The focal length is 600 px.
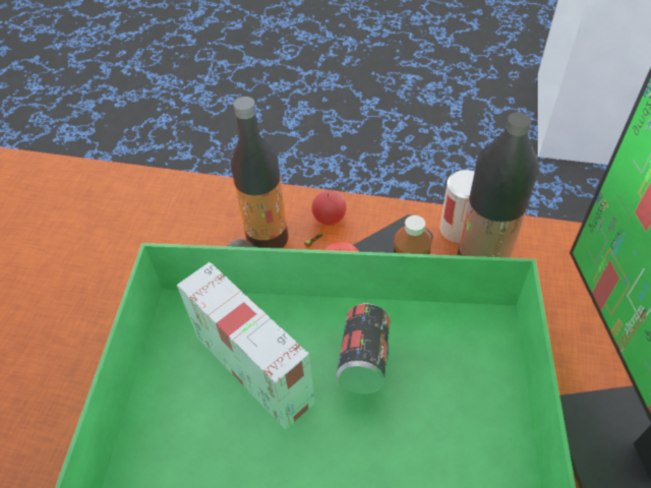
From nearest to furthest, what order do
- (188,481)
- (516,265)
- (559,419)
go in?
1. (559,419)
2. (188,481)
3. (516,265)

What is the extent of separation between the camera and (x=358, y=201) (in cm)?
114.5

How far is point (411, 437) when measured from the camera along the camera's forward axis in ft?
2.782

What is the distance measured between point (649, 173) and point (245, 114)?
20.69 inches

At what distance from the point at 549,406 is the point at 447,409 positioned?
151 millimetres

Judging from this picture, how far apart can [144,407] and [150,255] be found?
0.762ft

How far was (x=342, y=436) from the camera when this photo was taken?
853mm

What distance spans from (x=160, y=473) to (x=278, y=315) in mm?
293

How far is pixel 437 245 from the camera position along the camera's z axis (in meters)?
1.070

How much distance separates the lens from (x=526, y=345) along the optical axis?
2.971ft

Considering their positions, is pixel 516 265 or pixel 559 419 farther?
pixel 516 265

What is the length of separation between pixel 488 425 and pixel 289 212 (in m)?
0.516

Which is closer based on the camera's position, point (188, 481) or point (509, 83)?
point (188, 481)

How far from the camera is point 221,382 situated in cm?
91.3

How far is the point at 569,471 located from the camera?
0.696m

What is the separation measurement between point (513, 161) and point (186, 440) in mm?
601

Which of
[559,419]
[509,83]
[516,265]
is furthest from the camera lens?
[509,83]

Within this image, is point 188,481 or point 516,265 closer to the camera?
point 188,481

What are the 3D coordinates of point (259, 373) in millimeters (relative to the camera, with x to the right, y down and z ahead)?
(-85, 168, 781)

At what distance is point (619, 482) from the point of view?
2.598 ft

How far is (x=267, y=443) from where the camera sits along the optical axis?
850 mm

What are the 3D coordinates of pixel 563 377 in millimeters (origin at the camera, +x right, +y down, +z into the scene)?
(354, 200, 900)

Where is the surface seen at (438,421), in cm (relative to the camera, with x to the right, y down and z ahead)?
(16.2, 25.3, 86.1)
